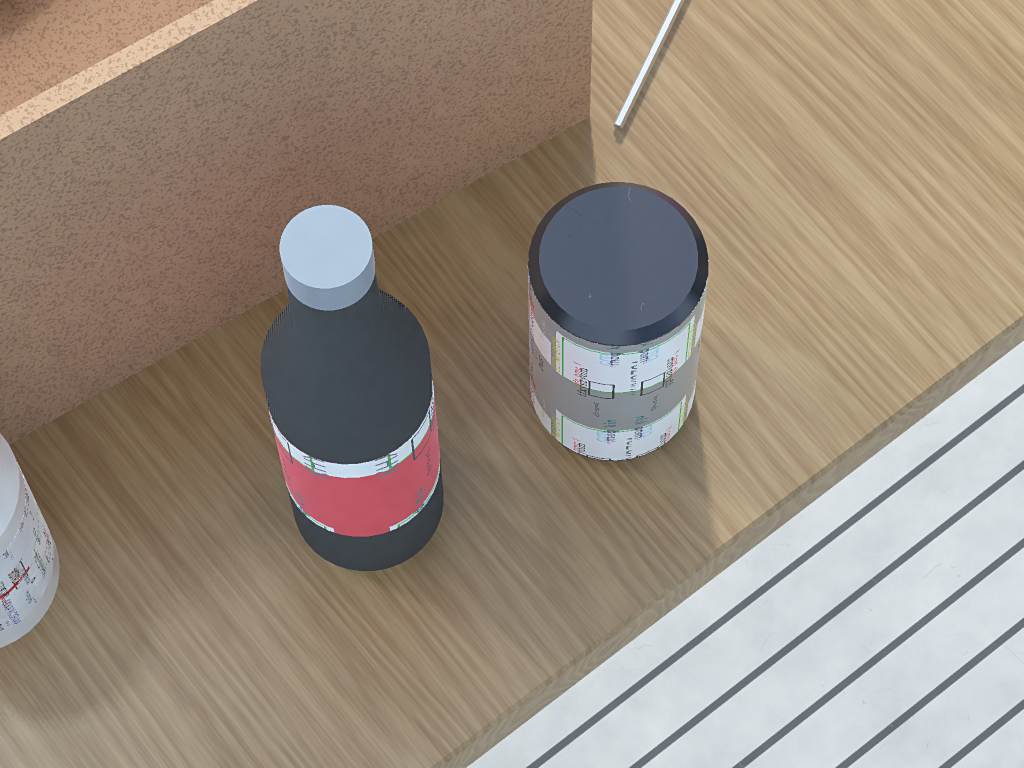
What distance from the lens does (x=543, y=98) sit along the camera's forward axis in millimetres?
1171

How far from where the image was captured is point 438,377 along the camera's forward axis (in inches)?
45.87

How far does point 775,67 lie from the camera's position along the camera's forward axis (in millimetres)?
1219

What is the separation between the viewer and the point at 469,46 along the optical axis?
1.097 metres

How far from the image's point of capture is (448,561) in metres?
1.134

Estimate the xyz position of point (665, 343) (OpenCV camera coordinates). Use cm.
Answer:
(5.6, -1.5, 105.1)

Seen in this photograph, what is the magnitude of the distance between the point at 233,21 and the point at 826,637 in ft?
3.436

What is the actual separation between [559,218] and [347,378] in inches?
4.69

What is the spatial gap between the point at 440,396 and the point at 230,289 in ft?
0.310

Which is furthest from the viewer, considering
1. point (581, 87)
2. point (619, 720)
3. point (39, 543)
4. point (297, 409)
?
point (619, 720)

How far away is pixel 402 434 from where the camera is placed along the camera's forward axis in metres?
1.022

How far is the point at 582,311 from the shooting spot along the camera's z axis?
1.042m

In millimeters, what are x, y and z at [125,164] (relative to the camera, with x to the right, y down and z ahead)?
(-137, -78, 1023)

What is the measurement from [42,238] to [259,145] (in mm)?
90

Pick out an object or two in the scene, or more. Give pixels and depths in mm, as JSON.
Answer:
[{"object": "bottle", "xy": [351, 400], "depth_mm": 992}]

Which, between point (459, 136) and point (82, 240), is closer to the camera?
point (82, 240)

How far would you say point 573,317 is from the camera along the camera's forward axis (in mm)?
1041

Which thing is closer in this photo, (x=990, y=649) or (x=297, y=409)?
(x=297, y=409)
